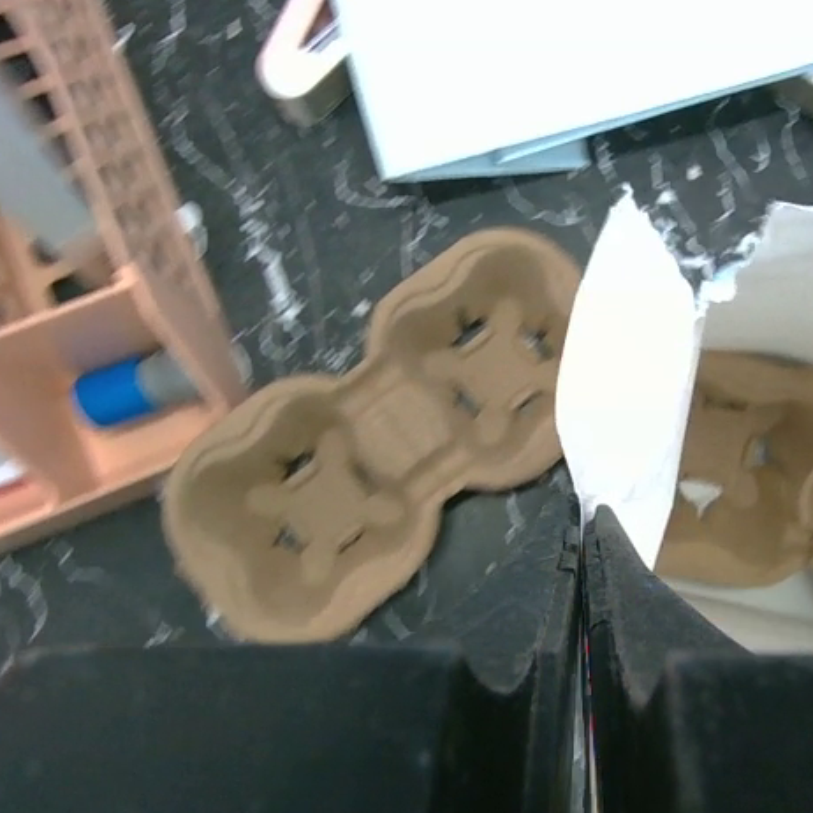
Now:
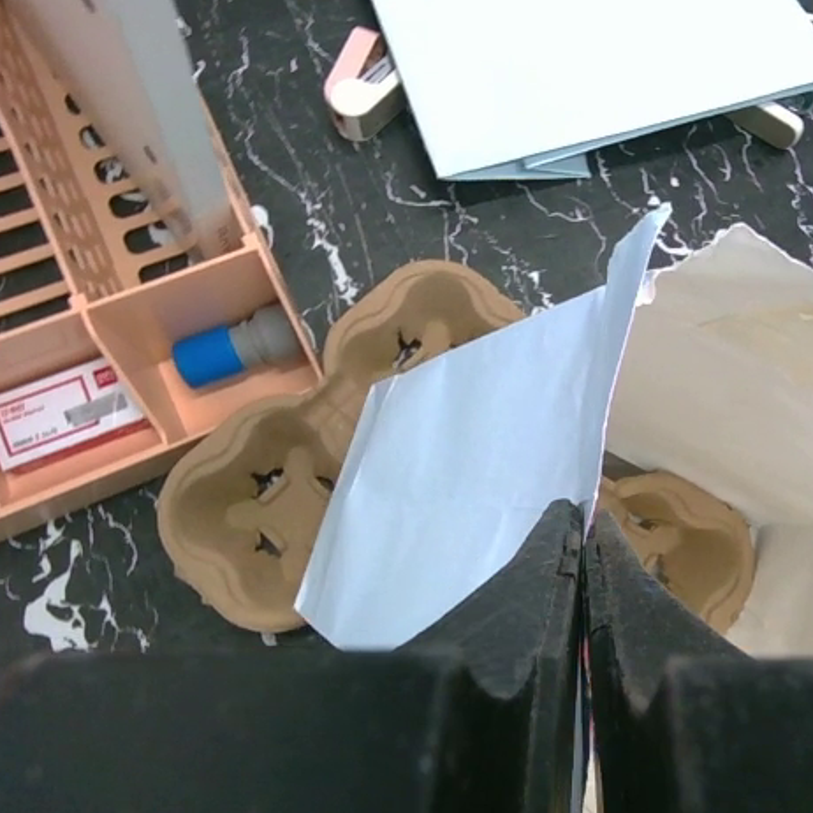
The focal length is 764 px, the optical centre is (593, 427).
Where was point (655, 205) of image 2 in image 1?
[667, 202]
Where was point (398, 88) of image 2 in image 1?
[342, 67]
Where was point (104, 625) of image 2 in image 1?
hidden
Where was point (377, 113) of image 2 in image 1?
[323, 92]
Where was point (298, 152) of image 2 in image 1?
[238, 137]
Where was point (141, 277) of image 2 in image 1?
[54, 292]
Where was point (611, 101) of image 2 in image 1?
[609, 73]
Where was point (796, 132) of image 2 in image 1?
out of view
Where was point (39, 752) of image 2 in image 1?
on the gripper
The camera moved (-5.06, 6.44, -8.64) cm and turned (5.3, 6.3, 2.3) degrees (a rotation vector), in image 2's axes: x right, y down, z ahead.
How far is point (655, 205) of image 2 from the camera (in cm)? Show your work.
Match in image 1: (667, 202)
Lens distortion: small
Without the rotation = (667, 202) rotated by (-5.3, -6.3, -2.3) degrees = (575, 277)
Disparity in x = 575 − 655 = -80 px
Pixels from centre = 575 − 593 = -18 px
Depth = (focal length × move right − pixels from centre × move ahead) ÷ disparity = (764 × (-5.06) − (-18) × (-8.64)) ÷ (-80) = (-3865.84 − 155.52) ÷ (-80) = -4021.36 ÷ (-80) = 50.3 cm
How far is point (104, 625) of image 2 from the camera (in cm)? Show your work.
Match in image 1: hidden, so can't triangulate
Depth by eye ≈ 39.7 cm
